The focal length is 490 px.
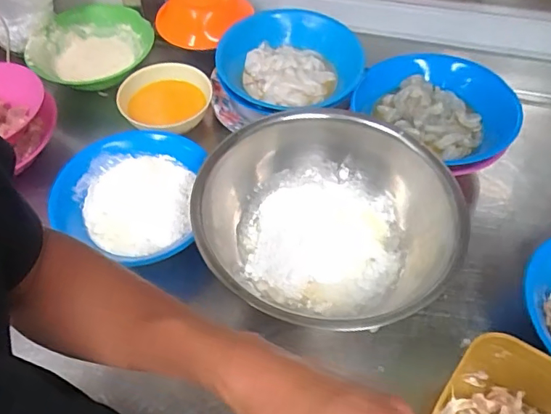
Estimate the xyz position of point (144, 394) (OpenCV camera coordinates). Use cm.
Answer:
(-14.2, 20.3, 53.1)

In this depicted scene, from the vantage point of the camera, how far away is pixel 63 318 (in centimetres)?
36.7

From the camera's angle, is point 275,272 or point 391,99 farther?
point 391,99

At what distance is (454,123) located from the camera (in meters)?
0.701

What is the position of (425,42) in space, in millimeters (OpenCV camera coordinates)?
(253, -279, 850)

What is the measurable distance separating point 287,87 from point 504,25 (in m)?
0.386

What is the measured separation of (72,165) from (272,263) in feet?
0.951

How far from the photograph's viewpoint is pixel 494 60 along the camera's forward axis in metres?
0.852

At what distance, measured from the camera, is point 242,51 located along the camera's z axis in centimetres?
75.2

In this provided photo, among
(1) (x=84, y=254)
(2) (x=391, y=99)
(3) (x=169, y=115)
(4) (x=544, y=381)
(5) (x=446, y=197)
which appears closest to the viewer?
(1) (x=84, y=254)

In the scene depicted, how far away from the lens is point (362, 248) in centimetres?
62.2

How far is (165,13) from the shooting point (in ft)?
2.658

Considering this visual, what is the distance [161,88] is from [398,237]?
436 mm

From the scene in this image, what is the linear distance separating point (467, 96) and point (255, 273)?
414mm

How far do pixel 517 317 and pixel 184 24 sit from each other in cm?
63.4

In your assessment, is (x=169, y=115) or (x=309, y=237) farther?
(x=169, y=115)

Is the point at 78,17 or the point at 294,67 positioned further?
the point at 78,17

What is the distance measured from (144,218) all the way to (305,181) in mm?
221

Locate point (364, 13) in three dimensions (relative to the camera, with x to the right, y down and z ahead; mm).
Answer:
(147, -324, 829)

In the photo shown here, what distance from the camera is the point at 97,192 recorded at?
0.646 m

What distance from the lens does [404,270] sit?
597 millimetres

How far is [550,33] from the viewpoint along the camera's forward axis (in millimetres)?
812

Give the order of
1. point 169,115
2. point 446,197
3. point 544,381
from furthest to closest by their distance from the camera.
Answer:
point 169,115
point 446,197
point 544,381
